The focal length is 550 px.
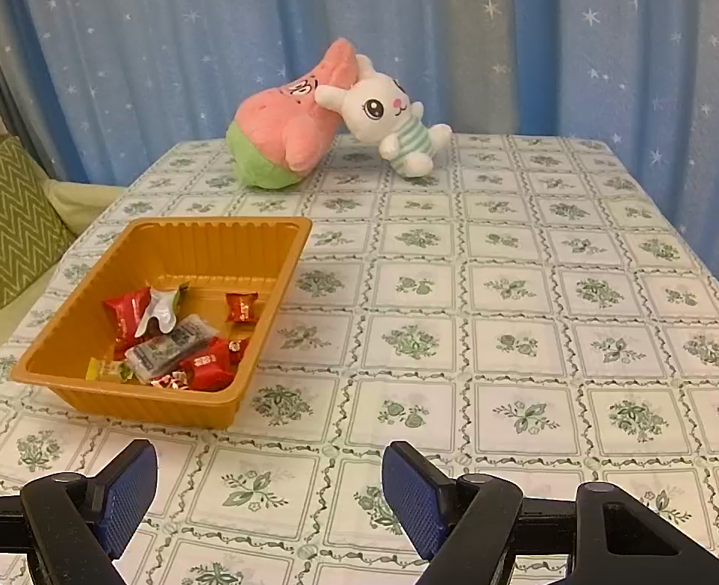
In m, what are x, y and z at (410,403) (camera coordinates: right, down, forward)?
(0.043, 0.090, 0.452)

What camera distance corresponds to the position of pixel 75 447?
1.368ft

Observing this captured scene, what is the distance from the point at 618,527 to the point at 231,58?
1199 millimetres

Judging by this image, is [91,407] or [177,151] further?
[177,151]

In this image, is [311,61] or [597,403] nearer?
[597,403]

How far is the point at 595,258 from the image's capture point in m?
0.610

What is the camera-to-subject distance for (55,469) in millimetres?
396

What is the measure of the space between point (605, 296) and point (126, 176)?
4.339 ft

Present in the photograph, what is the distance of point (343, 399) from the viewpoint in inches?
18.11

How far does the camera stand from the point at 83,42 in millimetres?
1232

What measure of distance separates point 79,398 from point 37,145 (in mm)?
1312

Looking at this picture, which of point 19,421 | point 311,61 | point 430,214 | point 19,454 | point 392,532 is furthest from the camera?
point 311,61

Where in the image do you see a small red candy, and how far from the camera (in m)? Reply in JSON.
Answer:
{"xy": [240, 308], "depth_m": 0.542}

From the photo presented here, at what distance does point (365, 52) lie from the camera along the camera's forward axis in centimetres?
100.8

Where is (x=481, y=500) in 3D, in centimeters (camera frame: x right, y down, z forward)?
(2.1, 3.4, 8.6)

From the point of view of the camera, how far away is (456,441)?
41.7 cm

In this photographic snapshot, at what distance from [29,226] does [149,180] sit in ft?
2.084

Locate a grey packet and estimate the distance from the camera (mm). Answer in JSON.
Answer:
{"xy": [169, 350], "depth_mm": 483}

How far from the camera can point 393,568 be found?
332 millimetres
